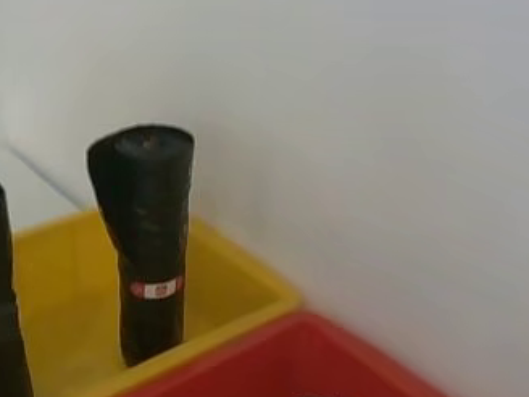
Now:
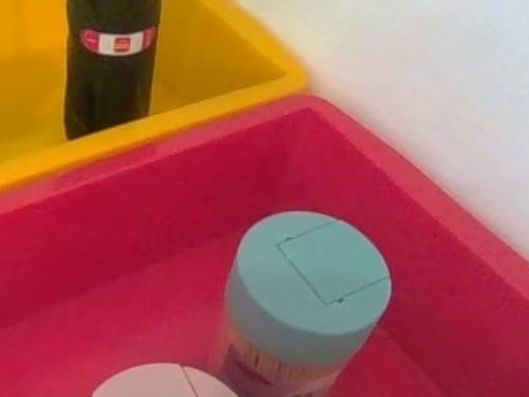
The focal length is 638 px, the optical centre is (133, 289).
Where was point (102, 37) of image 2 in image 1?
[146, 287]
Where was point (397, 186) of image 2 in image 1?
[375, 373]
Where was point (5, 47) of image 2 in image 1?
[65, 290]
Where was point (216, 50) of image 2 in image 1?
[228, 281]
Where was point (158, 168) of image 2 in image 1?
[199, 378]
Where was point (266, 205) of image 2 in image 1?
out of view
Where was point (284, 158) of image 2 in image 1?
[290, 358]
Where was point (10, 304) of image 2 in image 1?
out of view
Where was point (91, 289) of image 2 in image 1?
out of view
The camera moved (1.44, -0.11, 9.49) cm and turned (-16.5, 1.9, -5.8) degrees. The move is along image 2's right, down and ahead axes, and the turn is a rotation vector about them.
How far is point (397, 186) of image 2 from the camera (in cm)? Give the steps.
Match in image 1: (375, 373)
Lens distortion: small
Corrected for the turn = (375, 373) rotated by (16.5, -1.9, 5.8) degrees = (350, 211)
Parallax in x = 350 - 397 = -47 px
Pixels from centre = 350 - 133 = 217 px
Depth = (focal length * move right - pixels from centre * move ahead) / parallax = (638 * 1.44 - 217 * 9.49) / (-47) = (918.72 - 2059.33) / (-47) = -1140.61 / (-47) = 24.3 cm
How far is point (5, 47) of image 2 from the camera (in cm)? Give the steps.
Match in image 1: (65, 290)
Lens distortion: small
Corrected for the turn = (65, 290) rotated by (16.5, -1.9, 5.8) degrees = (50, 92)
Parallax in x = 50 - 5 = 45 px
Pixels from centre = 50 - 133 = -83 px
Depth = (focal length * move right - pixels from centre * move ahead) / parallax = (638 * 1.44 - (-83) * 9.49) / 45 = (918.72 - (-787.67)) / 45 = 1706.39 / 45 = 37.9 cm
